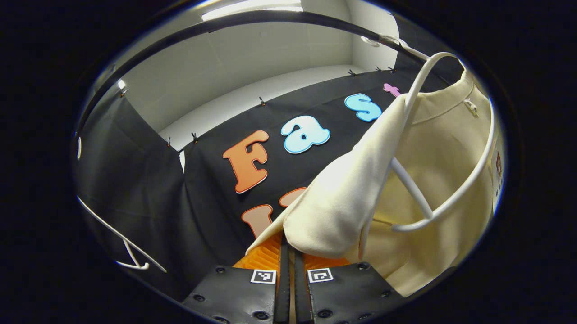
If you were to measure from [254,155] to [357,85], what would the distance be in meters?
0.785

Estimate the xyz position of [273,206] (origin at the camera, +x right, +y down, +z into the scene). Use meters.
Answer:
(-0.062, 0.202, 0.577)

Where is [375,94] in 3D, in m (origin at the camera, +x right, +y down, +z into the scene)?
(0.507, -0.458, 0.634)

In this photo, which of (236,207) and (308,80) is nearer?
(236,207)

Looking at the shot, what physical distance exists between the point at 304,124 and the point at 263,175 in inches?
14.03

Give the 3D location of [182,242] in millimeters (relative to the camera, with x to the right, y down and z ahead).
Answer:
(-518, 437, 451)

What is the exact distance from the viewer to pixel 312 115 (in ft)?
2.386

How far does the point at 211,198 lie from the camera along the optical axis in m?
0.677

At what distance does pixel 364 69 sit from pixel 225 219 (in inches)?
110.94

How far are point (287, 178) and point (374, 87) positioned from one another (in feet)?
2.685

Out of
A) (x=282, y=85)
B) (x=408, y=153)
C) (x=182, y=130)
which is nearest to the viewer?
(x=408, y=153)

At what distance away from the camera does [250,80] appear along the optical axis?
1521mm

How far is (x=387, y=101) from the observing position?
0.601 m

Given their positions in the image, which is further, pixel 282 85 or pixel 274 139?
pixel 282 85

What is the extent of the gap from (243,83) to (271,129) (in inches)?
51.33

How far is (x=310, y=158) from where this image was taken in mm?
635

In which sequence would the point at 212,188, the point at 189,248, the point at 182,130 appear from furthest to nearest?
the point at 182,130, the point at 212,188, the point at 189,248

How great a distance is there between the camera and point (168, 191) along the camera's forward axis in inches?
22.06

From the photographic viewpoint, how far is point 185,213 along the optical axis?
0.590 metres

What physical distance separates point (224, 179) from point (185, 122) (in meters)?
1.208

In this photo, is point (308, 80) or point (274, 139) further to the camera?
point (308, 80)

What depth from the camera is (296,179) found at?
607 millimetres

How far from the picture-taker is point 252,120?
84.9 centimetres
